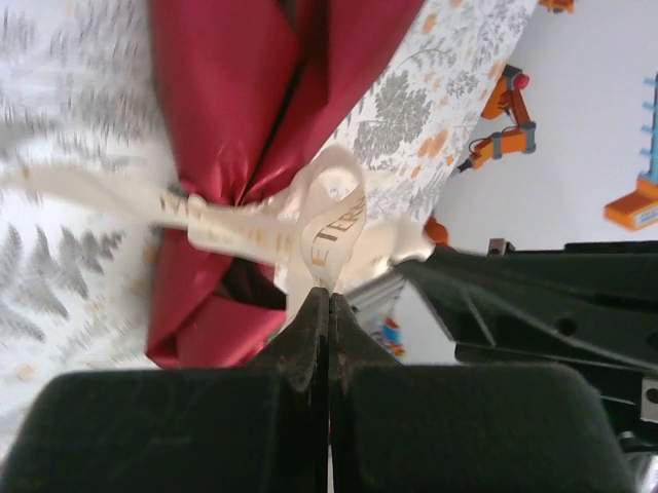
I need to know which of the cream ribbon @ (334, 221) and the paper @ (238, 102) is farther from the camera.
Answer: paper
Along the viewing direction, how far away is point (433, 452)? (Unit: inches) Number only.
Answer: 1.2
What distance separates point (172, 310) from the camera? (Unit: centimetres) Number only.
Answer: 27.5
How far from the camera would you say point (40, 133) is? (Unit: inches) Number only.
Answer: 7.8
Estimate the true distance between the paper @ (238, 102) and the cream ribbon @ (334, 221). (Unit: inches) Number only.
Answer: 4.4
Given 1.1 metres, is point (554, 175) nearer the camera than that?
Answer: yes
